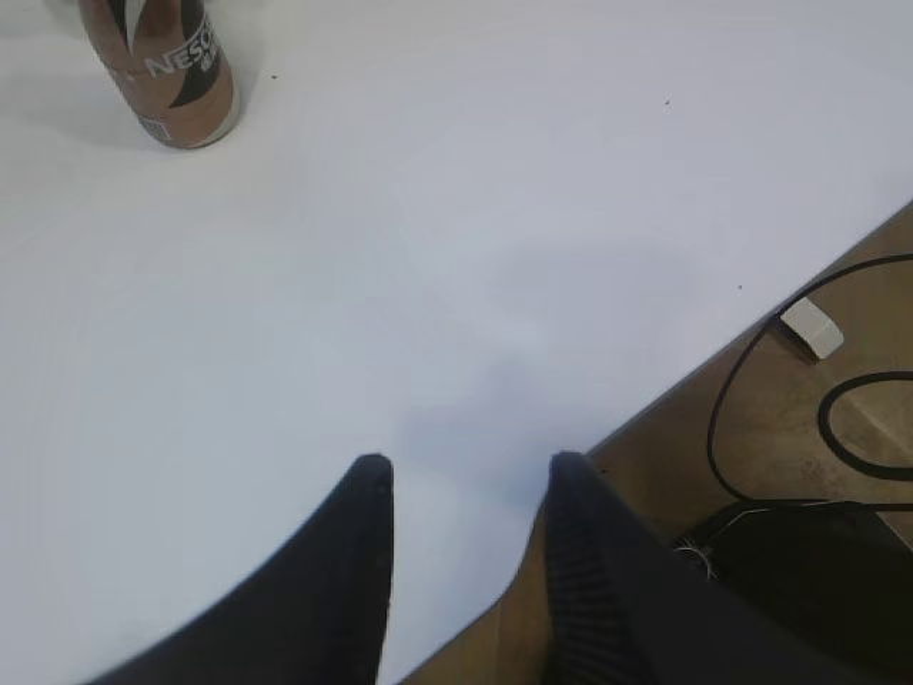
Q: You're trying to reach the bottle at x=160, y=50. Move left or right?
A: Left.
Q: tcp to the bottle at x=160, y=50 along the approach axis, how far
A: 10.4 in.
